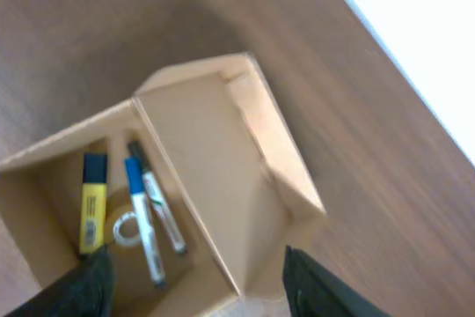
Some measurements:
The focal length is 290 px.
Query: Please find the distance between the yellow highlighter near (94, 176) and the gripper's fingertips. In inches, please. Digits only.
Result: 9.4
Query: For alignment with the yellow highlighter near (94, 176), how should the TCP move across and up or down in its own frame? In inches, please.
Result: left by 4.5 and down by 2.9
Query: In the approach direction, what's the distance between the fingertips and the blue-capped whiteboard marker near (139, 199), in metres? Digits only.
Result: 0.189
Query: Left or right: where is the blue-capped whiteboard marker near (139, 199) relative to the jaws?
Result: left
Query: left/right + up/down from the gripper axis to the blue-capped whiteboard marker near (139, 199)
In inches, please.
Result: left by 2.6 and down by 3.9
